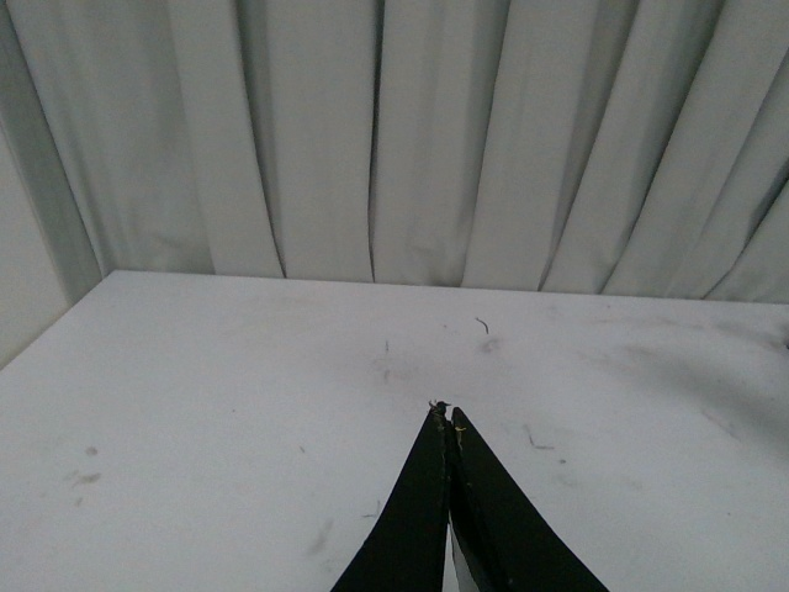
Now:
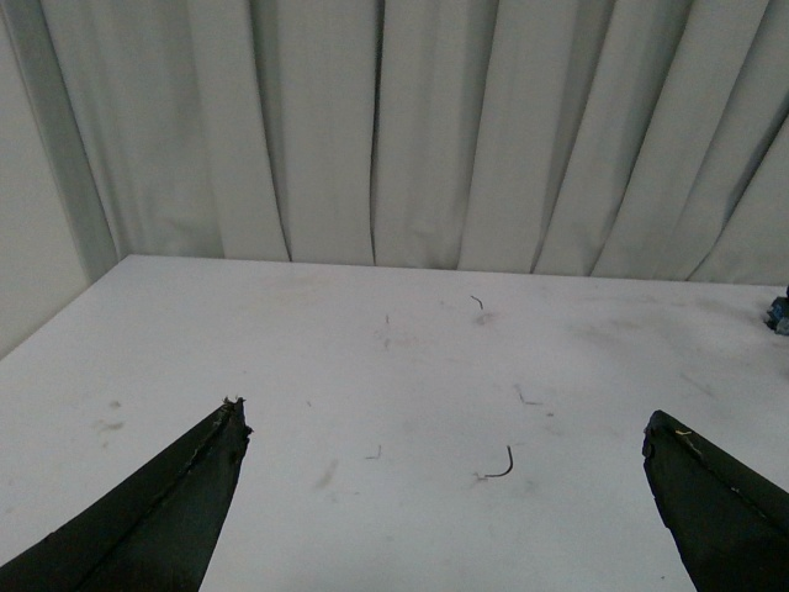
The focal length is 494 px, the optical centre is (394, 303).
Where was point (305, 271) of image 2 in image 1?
[299, 289]
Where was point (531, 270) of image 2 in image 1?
[540, 288]
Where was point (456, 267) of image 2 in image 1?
[460, 284]
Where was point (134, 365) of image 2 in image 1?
[115, 402]
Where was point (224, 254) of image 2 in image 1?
[214, 270]
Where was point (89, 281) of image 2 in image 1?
[69, 303]
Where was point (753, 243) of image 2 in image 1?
[777, 261]
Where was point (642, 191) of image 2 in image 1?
[661, 208]
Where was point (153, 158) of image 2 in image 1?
[135, 170]
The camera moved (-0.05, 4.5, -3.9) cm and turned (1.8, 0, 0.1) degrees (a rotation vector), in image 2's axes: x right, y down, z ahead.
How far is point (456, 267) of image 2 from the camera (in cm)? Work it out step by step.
Match in image 1: (460, 284)
Lens distortion: small
Corrected for the turn = (460, 284) rotated by (-1.8, 0, -0.1) degrees = (460, 299)
Parallax in y = 299 - 267 = 32 px
Pixels from centre = 299 - 303 = -4 px
Depth = (focal length * move down - pixels from centre * move ahead) / parallax = (494 * 4.5 - (-4) * (-3.9)) / 32 = (2223 - 15.6) / 32 = 2207.4 / 32 = 69.0 cm
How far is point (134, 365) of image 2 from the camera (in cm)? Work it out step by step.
Match in image 1: (115, 402)
Lens distortion: small
Corrected for the turn = (115, 402) rotated by (-1.8, 0, -0.1) degrees = (113, 419)
Parallax in y = 419 - 365 = 54 px
Pixels from centre = 419 - 303 = 116 px
Depth = (focal length * move down - pixels from centre * move ahead) / parallax = (494 * 4.5 - 116 * (-3.9)) / 54 = (2223 - (-452.4)) / 54 = 2675.4 / 54 = 49.5 cm
